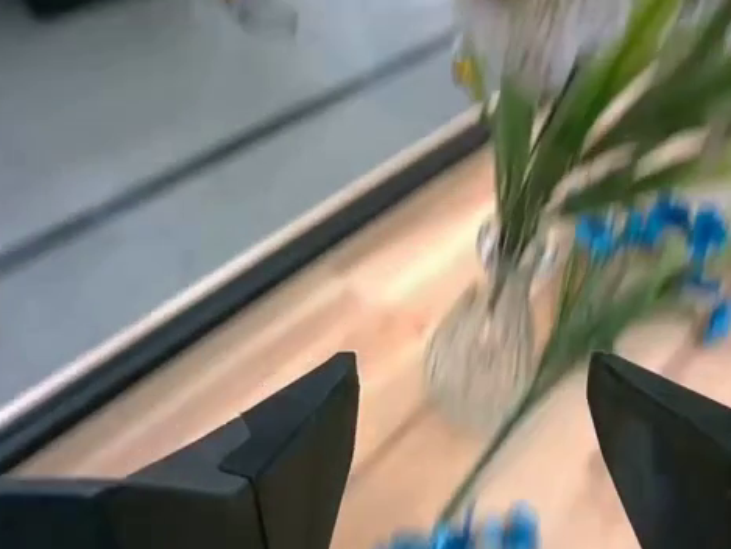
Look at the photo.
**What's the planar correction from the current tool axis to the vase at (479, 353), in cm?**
It's 2.3 cm to the right and 10.6 cm down.

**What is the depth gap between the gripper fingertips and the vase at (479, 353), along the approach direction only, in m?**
Close to 0.212 m.

